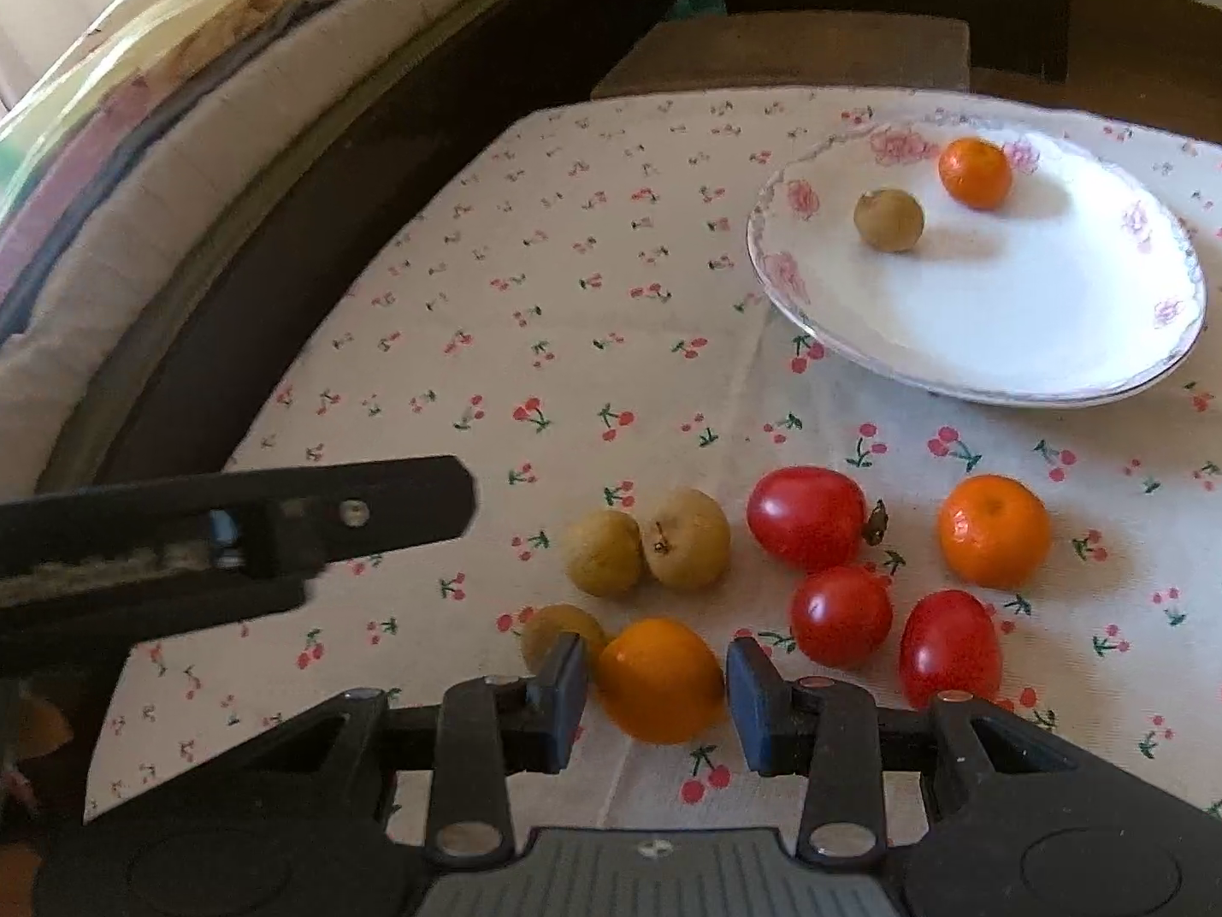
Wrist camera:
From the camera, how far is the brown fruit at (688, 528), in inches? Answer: Approximately 7.2 inches
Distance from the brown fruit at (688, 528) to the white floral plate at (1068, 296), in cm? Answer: Approximately 18.1 centimetres
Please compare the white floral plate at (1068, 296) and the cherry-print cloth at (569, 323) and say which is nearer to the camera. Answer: The white floral plate
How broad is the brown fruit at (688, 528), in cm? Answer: Approximately 2.5 centimetres
